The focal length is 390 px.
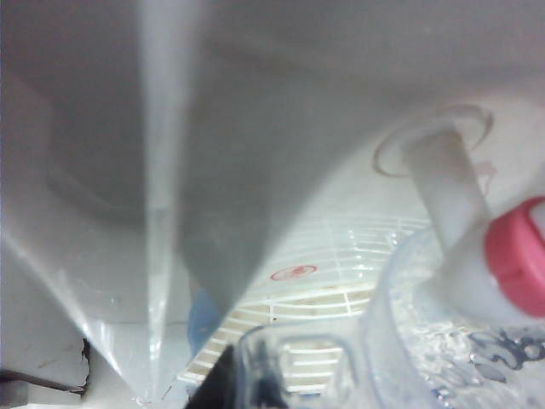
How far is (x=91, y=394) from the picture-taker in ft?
2.176

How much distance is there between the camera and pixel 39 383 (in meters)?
0.388

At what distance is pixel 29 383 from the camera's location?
14.20 inches

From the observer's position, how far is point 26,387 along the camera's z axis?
0.359 meters
